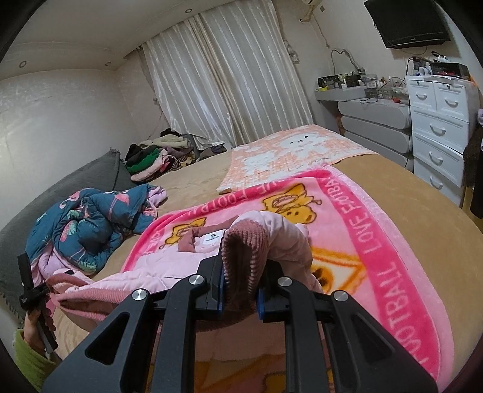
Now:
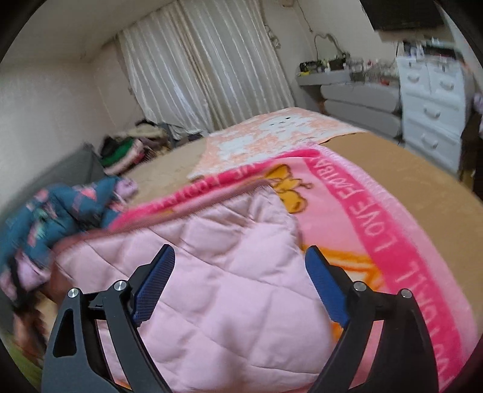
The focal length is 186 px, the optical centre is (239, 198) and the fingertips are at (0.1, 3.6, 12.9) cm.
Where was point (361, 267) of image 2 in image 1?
[350, 264]
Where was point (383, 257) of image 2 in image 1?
[369, 257]
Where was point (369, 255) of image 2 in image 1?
[358, 256]
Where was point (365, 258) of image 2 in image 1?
[355, 257]
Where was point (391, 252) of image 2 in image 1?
[375, 254]
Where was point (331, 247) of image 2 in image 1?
[330, 248]
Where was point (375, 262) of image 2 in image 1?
[362, 260]
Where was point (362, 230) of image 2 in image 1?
[356, 237]
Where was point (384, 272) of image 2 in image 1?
[368, 268]
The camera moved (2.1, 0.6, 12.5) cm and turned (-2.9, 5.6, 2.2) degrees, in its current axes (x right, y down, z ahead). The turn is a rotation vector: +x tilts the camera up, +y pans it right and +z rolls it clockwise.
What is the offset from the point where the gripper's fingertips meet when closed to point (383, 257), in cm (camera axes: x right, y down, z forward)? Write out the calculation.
Match in image 1: (369, 257)
Lens distortion: too large to triangulate
Depth by eye ≈ 21.8 cm
Right of the camera ≈ 22.8 cm
Down from the camera ≈ 9.4 cm
Offset = (right, down, depth) - fingertips = (22.8, 9.4, 21.8) - (0.1, 3.6, 12.9) = (22.7, 5.8, 8.9) cm
Between the fingers? no
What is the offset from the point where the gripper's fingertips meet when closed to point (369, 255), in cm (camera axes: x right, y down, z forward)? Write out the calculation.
Match in image 1: (358, 256)
Lens distortion: large, but it mostly cancels out here
Without the rotation = (358, 256) rotated by (2.9, -5.6, -2.2) degrees = (334, 239)
Disparity in x = 334 - 369 = -35 px
Pixels from centre = 334 - 239 = 95 px
Depth = (focal length · move right - pixels from centre · move ahead) / disparity = (186 · 2.1 - 95 · 12.5) / (-35) = (390.6 - 1187.5) / (-35) = -796.9 / (-35) = 22.8 cm
Right of the camera ≈ 20.2 cm
Down from the camera ≈ 8.9 cm
Offset = (right, down, depth) - fingertips = (20.2, 8.9, 22.8) - (0.1, 3.6, 12.9) = (20.1, 5.3, 9.9) cm
Between the fingers? no
